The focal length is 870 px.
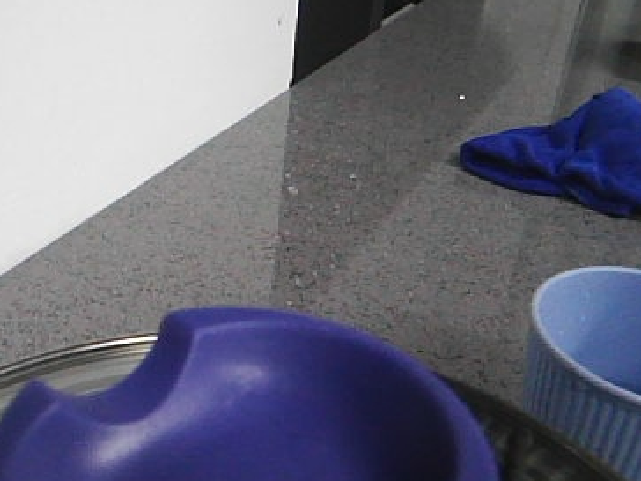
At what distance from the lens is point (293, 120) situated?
0.710m

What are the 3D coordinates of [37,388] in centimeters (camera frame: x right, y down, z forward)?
(-3.3, 1.7, 9.8)

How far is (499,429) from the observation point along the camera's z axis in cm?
18.0

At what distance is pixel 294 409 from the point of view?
0.342 ft

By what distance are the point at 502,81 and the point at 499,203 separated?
0.250 m

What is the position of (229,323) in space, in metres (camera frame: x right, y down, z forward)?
(-0.011, 0.010, 0.109)

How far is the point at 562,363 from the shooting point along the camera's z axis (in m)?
0.295

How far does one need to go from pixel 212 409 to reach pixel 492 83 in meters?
0.762

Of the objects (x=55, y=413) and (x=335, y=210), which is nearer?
(x=55, y=413)

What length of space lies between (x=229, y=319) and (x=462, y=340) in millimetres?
375

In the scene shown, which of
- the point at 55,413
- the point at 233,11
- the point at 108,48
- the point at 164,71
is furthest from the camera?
the point at 233,11

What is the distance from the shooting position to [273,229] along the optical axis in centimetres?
55.3

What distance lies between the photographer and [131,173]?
575 mm

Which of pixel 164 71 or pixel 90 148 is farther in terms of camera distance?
pixel 164 71

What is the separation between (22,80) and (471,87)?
0.478 metres

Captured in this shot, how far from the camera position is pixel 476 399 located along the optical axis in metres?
0.187

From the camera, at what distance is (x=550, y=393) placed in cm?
30.4
